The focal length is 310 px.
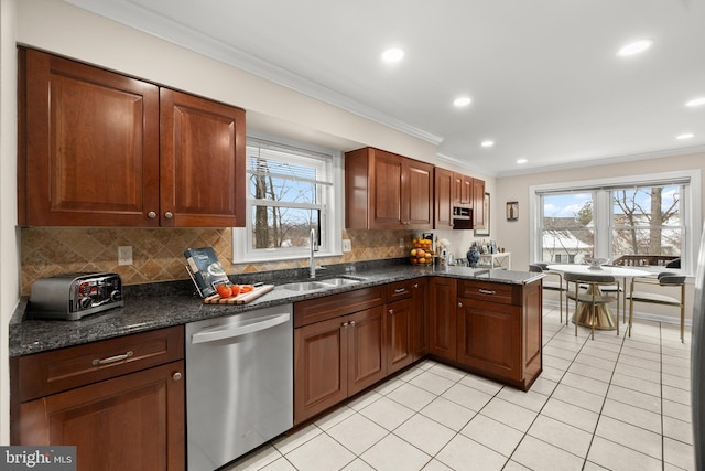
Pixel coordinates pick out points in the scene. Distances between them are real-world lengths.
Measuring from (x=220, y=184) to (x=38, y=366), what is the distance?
1.21m

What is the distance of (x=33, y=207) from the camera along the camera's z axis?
4.68ft

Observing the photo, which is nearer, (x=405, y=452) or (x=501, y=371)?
(x=405, y=452)

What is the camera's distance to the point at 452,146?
4.33m

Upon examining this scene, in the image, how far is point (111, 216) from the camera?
5.34 feet

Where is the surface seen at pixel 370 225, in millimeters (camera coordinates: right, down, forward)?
(175, -96, 3012)

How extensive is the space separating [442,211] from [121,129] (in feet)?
10.6

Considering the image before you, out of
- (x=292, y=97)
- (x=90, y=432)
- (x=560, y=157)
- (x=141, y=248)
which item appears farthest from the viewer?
(x=560, y=157)

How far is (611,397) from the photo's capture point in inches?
98.4

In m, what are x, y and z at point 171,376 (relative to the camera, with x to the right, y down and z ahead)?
(-0.88, 0.68, 1.51)

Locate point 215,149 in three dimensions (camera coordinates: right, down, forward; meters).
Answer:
(-0.87, -0.54, 1.97)

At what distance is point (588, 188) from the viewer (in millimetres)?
5086

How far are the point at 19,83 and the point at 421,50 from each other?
213 cm

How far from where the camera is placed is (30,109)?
1.41 meters

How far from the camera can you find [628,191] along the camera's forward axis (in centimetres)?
480

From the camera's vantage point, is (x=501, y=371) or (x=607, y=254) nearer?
(x=501, y=371)

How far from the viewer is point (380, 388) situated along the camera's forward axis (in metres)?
2.67

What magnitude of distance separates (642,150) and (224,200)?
5.57 m

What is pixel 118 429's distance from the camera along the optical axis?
1.38 metres

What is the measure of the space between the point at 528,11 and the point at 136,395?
9.04ft

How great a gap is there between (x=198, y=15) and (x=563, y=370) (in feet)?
13.2

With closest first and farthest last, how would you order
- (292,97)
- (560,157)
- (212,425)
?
(212,425) < (292,97) < (560,157)

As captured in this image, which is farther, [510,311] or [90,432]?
[510,311]
